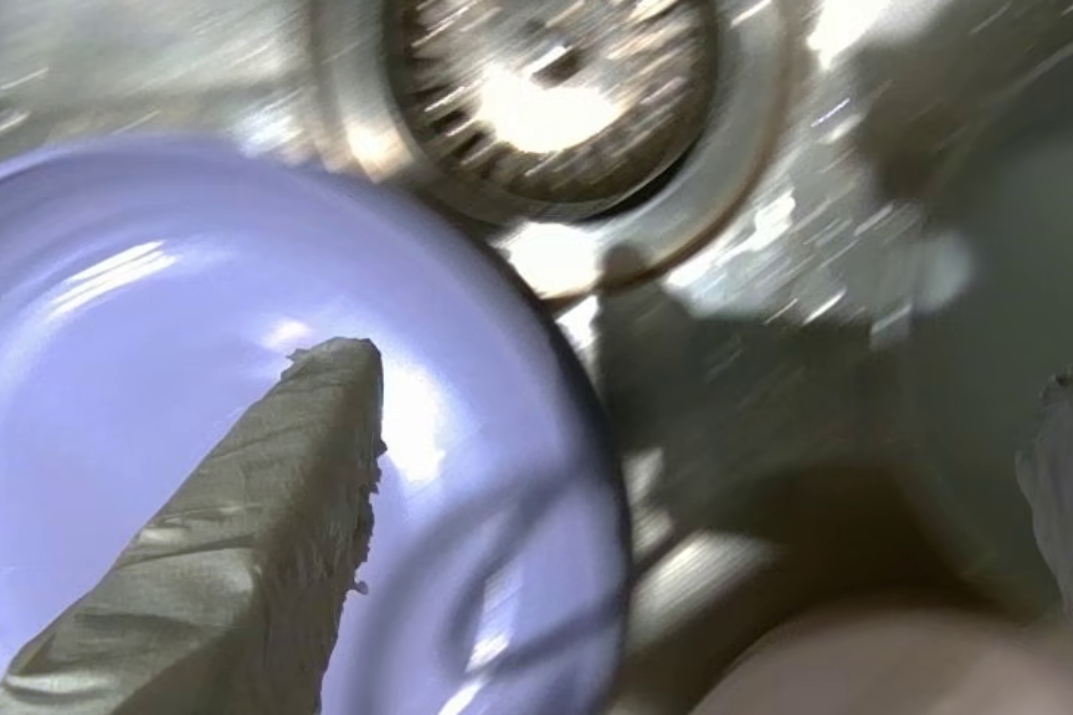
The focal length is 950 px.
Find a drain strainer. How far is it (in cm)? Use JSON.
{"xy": [550, 52], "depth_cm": 23.4}
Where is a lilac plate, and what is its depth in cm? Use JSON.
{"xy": [55, 336], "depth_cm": 23.7}
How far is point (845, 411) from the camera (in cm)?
25.3
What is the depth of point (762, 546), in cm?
25.7
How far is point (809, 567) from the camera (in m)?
0.256
